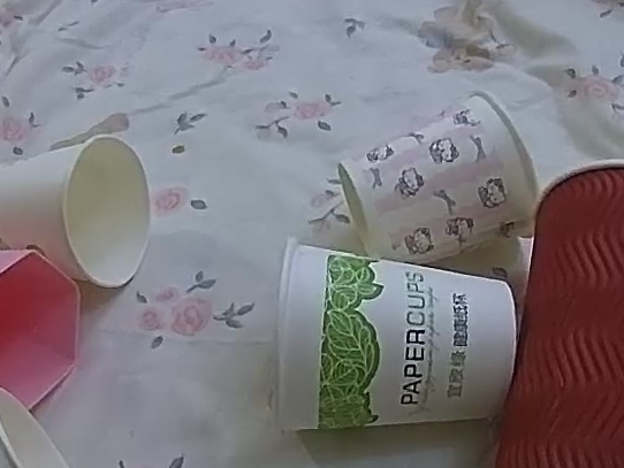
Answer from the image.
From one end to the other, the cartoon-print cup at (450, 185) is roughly 7.7 cm.
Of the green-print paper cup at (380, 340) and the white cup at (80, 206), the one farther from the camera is the white cup.
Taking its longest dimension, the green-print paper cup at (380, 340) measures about 8.2 cm.
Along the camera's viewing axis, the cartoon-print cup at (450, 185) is 28.2 cm out.
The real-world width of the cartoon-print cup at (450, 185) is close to 5.4 cm.
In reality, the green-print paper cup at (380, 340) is 5.7 cm wide.
